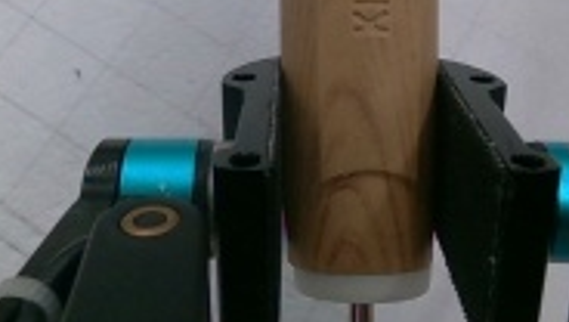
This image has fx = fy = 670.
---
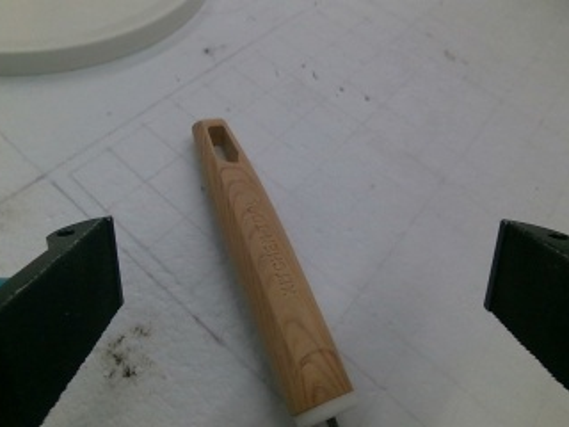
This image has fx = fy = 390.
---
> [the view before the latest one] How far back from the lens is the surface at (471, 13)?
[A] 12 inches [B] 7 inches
B
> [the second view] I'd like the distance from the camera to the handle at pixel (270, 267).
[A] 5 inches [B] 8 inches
A
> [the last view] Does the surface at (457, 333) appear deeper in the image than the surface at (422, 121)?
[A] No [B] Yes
A
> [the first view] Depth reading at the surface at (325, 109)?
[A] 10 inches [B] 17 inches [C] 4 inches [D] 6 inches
C
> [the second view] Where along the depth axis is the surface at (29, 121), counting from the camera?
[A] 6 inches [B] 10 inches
A
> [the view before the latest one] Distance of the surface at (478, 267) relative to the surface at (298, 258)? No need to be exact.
1 inch
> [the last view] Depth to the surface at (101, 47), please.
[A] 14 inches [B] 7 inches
B
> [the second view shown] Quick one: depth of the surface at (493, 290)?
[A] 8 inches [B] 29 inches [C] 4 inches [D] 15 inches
C
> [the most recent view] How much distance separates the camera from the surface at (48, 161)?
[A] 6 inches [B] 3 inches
A
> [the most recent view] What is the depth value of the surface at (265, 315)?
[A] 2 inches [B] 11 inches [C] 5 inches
C
